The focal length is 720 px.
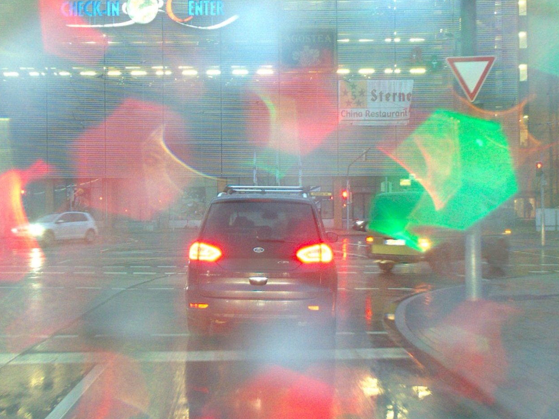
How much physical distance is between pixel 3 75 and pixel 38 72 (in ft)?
10.4

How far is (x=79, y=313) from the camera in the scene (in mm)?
10781

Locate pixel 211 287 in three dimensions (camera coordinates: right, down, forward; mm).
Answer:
(-758, 819, 8008)

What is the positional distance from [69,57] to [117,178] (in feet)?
37.8

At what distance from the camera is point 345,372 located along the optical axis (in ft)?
25.9

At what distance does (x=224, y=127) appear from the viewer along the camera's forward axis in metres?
66.6

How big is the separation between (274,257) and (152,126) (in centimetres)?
6042

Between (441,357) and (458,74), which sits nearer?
(441,357)

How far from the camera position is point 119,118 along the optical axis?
6665 centimetres

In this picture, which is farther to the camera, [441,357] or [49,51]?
[49,51]

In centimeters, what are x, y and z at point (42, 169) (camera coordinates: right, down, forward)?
(-2196, -356, 6679)

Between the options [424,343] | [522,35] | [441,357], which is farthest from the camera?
[522,35]

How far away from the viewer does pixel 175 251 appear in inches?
320

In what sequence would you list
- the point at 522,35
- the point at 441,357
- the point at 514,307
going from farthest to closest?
the point at 522,35 → the point at 514,307 → the point at 441,357

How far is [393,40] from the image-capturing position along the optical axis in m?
12.4

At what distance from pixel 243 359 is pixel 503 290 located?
25.0ft

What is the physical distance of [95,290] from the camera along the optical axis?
13681 mm

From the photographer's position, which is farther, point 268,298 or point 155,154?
point 155,154

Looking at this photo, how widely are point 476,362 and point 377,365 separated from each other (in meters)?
1.07

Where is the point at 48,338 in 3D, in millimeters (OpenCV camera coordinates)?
(-2770, 1465, 8622)

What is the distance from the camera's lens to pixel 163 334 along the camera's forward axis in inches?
346

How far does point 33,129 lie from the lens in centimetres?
6661

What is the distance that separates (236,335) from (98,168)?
6100cm
